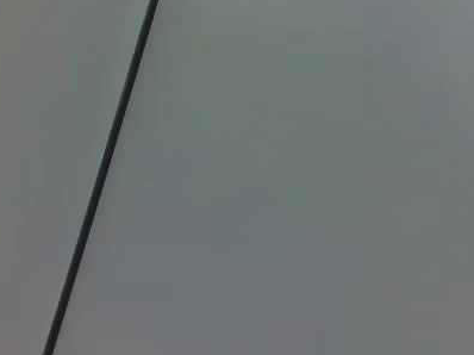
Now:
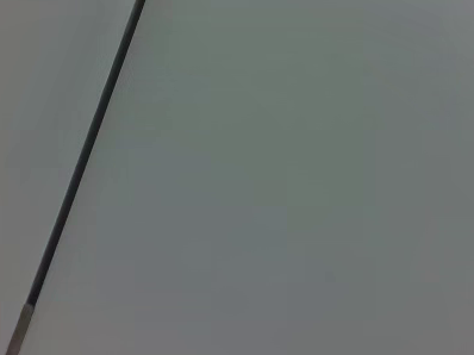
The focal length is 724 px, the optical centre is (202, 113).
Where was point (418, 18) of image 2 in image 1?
[400, 80]
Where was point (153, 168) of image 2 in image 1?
[152, 242]
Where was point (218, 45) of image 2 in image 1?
[209, 118]
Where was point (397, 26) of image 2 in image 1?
[380, 89]
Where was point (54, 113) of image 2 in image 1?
[53, 195]
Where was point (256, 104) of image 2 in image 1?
[249, 173]
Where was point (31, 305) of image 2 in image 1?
out of view
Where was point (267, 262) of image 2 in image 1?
[270, 330]
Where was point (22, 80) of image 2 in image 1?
[20, 164]
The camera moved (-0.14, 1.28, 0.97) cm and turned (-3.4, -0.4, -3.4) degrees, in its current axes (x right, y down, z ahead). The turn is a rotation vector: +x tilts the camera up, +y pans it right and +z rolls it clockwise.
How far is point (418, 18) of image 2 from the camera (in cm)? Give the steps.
Same point in image 1: (400, 80)
Lens distortion: small
With the camera's turn undone = (400, 80) rotated by (3.4, 0.4, 3.4) degrees = (409, 49)
Shift in y = 49 - 18 = 31 px
Pixels from centre = 49 - 113 = -64 px
Depth = (focal length × move down - pixels from centre × move ahead) / shift = (724 × 1.28 - (-64) × 0.97) / 31 = (926.72 - (-62.08)) / 31 = 988.8 / 31 = 31.9 cm
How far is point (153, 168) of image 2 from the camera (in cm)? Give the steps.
Same point in image 1: (152, 242)
Lens distortion: small
With the camera's turn undone = (152, 242) rotated by (3.4, 0.4, 3.4) degrees = (151, 195)
Shift in y = 195 - 168 = 27 px
Pixels from centre = 195 - 113 = 82 px
Depth = (focal length × move down - pixels from centre × move ahead) / shift = (724 × 1.28 - 82 × 0.97) / 27 = (926.72 - 79.54) / 27 = 847.18 / 27 = 31.4 cm
